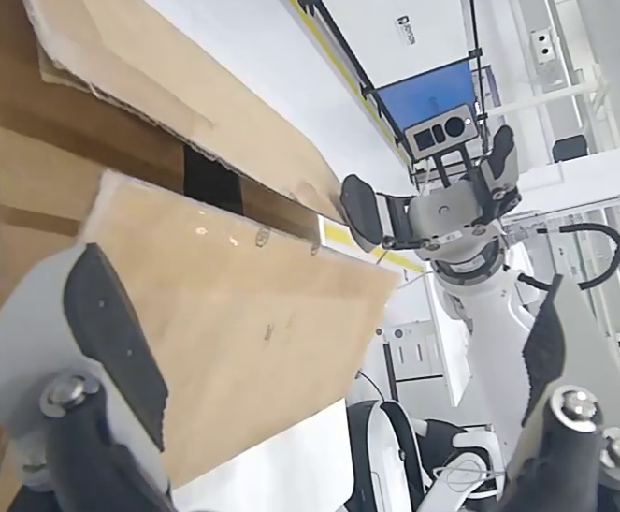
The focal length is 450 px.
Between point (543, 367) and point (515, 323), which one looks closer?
point (543, 367)

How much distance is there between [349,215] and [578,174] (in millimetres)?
6151

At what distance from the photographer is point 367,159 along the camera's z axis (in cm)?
410.8

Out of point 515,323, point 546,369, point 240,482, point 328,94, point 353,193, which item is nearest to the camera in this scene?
point 546,369

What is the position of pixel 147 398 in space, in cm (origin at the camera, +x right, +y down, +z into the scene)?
(-3.7, 3.2, 10.2)

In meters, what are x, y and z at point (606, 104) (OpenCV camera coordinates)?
(3.878, -1.989, 5.581)

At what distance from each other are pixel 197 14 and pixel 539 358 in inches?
83.53

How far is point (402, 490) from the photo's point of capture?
6.338ft

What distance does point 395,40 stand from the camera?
355.2 cm

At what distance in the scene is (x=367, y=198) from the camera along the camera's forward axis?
1.129 ft

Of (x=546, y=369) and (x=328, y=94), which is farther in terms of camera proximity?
(x=328, y=94)

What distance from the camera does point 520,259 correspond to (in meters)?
0.428

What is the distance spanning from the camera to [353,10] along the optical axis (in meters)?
3.201

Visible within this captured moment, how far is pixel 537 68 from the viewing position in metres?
5.580

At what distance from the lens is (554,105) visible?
5.753 meters

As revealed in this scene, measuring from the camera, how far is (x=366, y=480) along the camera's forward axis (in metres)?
1.821

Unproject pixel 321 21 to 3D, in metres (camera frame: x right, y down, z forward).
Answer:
(0.084, -1.759, 3.329)

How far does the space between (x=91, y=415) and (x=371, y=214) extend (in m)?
0.284

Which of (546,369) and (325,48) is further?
(325,48)

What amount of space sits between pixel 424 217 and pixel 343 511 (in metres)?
1.954

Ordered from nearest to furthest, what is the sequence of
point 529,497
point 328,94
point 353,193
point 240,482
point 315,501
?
point 529,497 → point 353,193 → point 240,482 → point 315,501 → point 328,94

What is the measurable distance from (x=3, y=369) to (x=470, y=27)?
4077 mm

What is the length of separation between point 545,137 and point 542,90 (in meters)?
0.611
